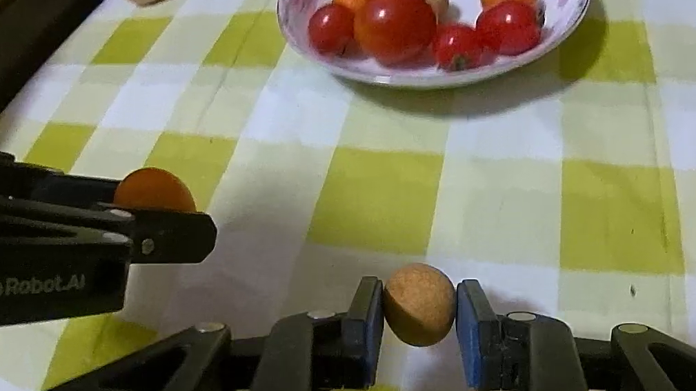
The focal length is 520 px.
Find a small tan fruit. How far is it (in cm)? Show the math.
Pixel: (419, 303)
Edge pixels: (419, 263), (419, 347)
Span in pixels = 347 - 263 = 84 px
Physical span ≈ 2.3 cm
Distance from the camera = focal length × physical span / span in pixels = 520 × 2.3 / 84 = 14.2 cm
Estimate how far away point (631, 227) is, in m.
0.209
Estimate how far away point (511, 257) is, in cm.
20.9
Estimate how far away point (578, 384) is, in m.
0.071
